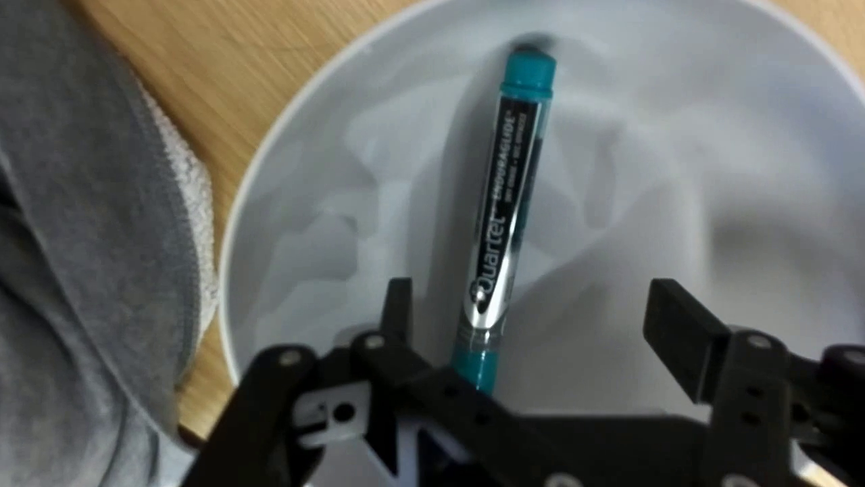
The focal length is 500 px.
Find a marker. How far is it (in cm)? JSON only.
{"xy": [530, 72], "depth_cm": 13.8}
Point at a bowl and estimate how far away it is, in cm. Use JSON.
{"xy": [701, 183], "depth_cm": 16.4}
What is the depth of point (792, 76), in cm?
11.1
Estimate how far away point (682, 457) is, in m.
0.085
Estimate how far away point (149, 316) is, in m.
0.152
